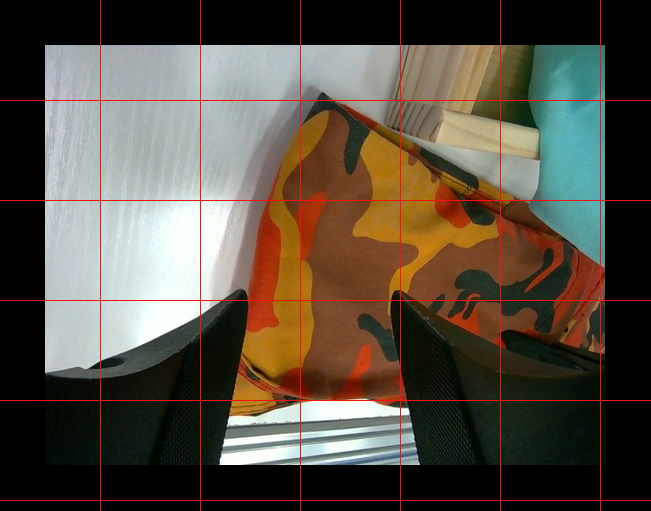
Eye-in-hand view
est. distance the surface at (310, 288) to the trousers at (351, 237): 4.2 centimetres
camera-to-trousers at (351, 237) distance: 22.4 centimetres
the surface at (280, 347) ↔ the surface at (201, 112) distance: 14.7 centimetres
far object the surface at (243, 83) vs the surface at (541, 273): the surface at (541, 273)
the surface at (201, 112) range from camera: 17.3 centimetres
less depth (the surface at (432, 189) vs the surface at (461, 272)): the surface at (432, 189)
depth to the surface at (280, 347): 22.7 centimetres
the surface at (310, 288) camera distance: 22.4 centimetres
